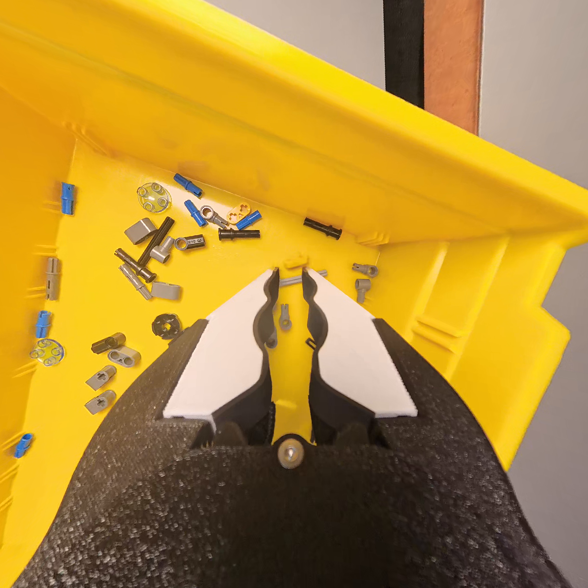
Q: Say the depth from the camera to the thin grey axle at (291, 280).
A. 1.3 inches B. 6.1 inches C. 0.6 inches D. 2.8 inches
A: B
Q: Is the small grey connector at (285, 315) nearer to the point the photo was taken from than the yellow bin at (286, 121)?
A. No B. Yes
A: A
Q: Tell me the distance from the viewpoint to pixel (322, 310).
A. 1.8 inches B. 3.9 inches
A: B
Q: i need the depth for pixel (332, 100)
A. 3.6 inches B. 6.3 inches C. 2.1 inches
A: C
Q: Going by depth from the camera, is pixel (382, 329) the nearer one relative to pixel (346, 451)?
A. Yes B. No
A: B
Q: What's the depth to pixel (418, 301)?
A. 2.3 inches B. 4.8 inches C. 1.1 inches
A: B
